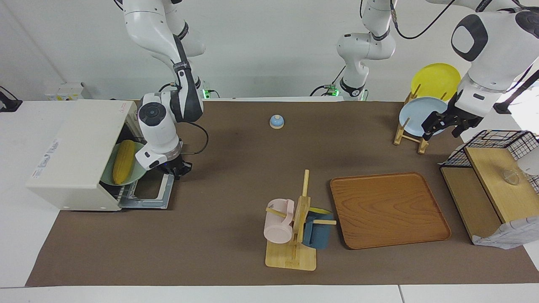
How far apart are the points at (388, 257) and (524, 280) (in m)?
0.421
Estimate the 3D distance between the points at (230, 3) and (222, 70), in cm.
46.1
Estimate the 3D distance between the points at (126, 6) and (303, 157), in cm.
76.2
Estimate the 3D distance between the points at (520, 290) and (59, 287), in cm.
139.4
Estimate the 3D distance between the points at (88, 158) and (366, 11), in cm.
112.4
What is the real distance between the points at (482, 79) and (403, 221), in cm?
52.4
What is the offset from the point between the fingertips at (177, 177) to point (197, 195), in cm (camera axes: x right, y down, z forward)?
8.0, 6.7, -1.5
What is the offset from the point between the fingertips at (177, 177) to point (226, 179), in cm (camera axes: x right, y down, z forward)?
18.0, 0.9, 2.7
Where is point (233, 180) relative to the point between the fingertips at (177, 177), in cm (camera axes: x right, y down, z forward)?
20.4, 1.5, 2.4
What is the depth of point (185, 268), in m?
0.808
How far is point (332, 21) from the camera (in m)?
1.572
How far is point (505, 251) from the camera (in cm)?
86.0
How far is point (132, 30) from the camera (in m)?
0.707
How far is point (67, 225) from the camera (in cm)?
87.7
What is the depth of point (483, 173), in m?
0.852
